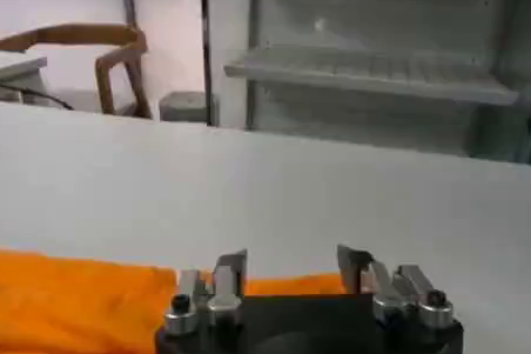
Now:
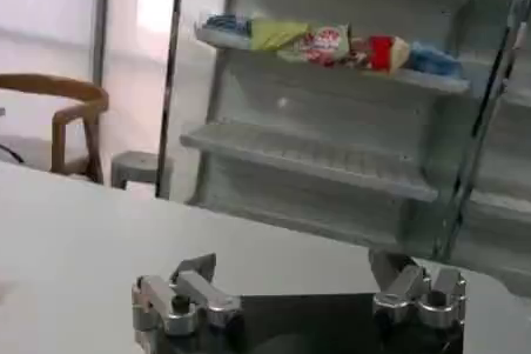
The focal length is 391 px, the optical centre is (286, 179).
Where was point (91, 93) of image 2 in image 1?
[127, 36]
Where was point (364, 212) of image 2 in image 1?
[428, 127]
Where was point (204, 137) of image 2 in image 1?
[249, 64]
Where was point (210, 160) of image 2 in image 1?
[258, 89]
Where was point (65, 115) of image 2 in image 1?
[106, 61]
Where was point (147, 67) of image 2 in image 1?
[179, 2]
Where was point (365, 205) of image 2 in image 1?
[429, 119]
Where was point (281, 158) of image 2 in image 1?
[334, 76]
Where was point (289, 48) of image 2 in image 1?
out of view
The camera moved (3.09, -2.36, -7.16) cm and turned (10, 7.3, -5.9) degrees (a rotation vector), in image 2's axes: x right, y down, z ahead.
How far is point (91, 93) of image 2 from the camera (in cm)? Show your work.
Match in image 1: (127, 36)
Lens distortion: small
With the camera's turn undone = (127, 36) rotated by (-10, -7.3, 5.9) degrees = (88, 85)
Disparity in y = 85 - 93 = -8 px, too small to triangulate
Depth ≈ 182.9 cm
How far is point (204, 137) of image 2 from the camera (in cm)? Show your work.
Match in image 1: (249, 64)
Lens distortion: small
With the camera's turn undone = (249, 64) rotated by (-10, -7.3, 5.9) degrees = (209, 128)
Disparity in y = 128 - 137 = -9 px, too small to triangulate
Depth ≈ 141.5 cm
